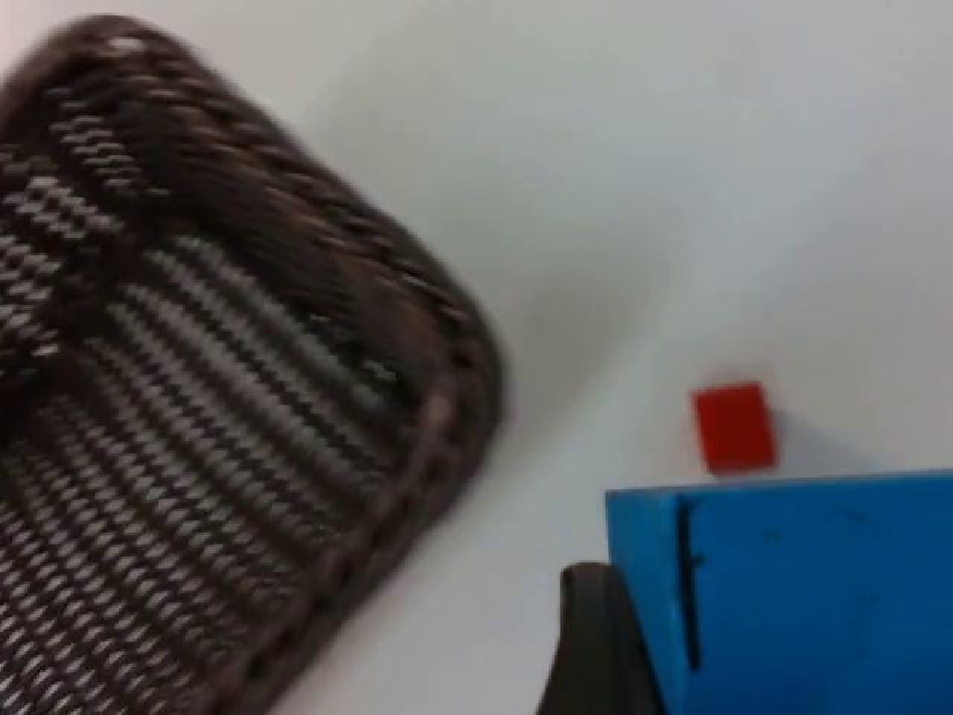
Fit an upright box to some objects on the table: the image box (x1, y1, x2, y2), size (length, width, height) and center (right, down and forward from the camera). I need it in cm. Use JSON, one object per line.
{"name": "red cube", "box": [692, 383, 776, 474], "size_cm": [3.6, 2.8, 2.2], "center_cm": [10.9, 3.1, 38.6]}

